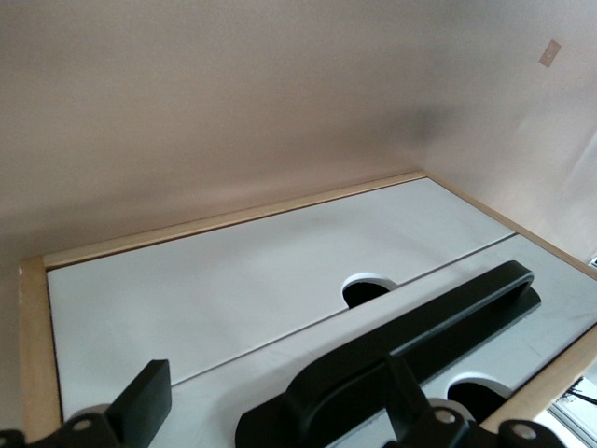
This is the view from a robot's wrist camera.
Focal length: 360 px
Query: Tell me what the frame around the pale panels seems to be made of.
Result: The frame seems to be made of light-coloured wood.
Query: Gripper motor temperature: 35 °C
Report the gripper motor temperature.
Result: 35 °C
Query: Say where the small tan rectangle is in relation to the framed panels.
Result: It is on the plain surface beyond the framed panels, toward the upper right.
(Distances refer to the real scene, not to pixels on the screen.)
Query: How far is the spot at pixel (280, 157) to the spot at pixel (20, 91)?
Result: 156 mm.
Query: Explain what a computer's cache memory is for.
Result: Cache memory keeps frequently used data close to the processor so it can be reached faster.
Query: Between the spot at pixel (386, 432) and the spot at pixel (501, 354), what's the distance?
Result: 84 mm.
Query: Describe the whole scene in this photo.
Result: White panels with round cutouts sit inside a light wooden frame, with a long black handle-shaped object over them. Dark gripper parts show along the bottom edge. Behind the frame is a plain, brownish-grey surface with a small tan rectangle at the upper right.
